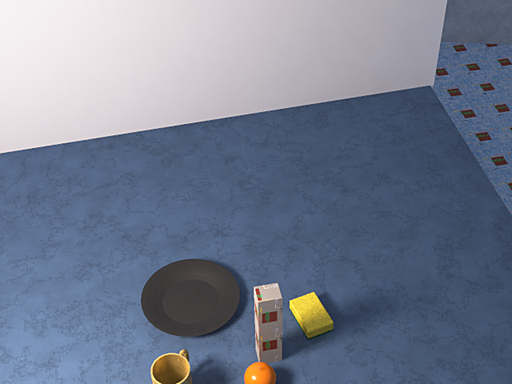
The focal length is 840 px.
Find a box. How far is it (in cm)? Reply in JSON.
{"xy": [268, 322], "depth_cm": 167.5}
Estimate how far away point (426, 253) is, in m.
1.99
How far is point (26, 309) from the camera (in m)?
1.89
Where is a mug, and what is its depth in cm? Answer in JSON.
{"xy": [172, 369], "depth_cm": 170.3}
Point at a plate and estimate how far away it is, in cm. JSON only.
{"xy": [190, 298], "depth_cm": 189.6}
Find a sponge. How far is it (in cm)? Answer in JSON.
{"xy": [311, 315], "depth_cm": 182.2}
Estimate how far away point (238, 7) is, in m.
2.13
